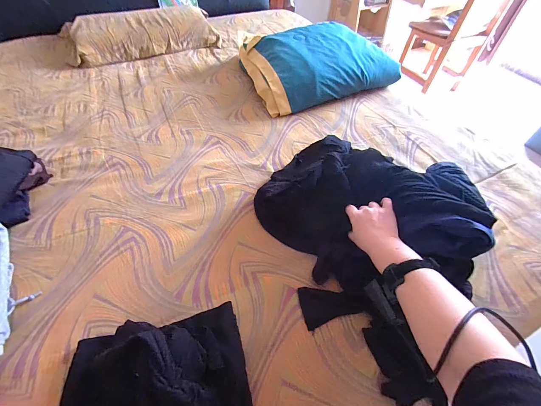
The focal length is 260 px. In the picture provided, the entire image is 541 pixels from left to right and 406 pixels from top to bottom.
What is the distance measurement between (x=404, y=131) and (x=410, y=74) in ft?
4.789

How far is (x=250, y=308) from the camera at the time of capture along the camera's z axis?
0.526m

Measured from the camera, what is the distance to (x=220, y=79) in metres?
1.147

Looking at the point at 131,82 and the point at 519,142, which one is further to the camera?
the point at 519,142

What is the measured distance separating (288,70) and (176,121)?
0.451m

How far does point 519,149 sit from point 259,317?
2.169 metres

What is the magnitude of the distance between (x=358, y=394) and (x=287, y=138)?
71.1 centimetres

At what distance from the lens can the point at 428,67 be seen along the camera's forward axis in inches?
86.96

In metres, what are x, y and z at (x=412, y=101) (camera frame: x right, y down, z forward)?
(1.155, -0.827, 2.106)

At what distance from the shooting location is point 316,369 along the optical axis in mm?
467

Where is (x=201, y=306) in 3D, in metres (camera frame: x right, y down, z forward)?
(-0.142, 0.212, 0.530)

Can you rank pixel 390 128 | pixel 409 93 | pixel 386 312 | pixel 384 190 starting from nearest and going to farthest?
1. pixel 386 312
2. pixel 384 190
3. pixel 390 128
4. pixel 409 93

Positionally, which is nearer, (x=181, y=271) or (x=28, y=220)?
(x=181, y=271)

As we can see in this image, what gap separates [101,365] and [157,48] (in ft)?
4.362

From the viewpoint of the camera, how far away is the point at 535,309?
558mm

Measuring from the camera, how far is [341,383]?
45.8 cm

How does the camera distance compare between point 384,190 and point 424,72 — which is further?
point 424,72

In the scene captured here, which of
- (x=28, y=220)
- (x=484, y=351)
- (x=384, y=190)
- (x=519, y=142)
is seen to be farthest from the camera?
(x=519, y=142)

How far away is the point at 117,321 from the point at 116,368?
12.2 centimetres

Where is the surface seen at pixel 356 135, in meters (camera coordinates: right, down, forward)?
(0.296, -0.230, 0.887)

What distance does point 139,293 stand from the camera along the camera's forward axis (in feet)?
1.772

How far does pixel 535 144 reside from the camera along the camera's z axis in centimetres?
167.3

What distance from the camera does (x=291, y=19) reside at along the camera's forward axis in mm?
1569
